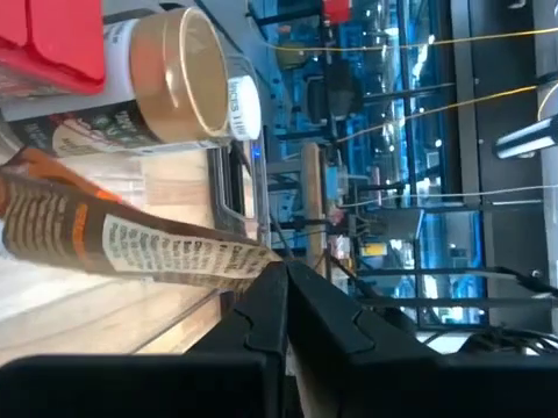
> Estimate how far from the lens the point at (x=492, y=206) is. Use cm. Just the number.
410.4
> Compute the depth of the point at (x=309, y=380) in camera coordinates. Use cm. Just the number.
7.8
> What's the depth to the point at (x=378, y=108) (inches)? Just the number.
169.0
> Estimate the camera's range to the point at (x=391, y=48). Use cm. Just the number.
425.4
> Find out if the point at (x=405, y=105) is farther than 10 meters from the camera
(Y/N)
N.
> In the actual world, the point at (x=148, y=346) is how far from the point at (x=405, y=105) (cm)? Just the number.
439.1
